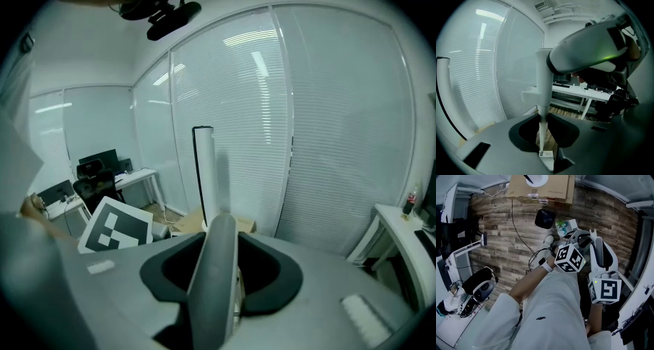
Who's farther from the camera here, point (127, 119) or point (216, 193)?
point (127, 119)
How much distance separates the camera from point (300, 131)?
609 millimetres
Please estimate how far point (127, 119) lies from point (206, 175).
1990 millimetres
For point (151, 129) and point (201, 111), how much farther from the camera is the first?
480 millimetres
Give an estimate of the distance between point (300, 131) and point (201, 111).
843 millimetres
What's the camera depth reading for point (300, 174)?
689 millimetres
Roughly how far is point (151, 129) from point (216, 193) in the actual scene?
1410 millimetres
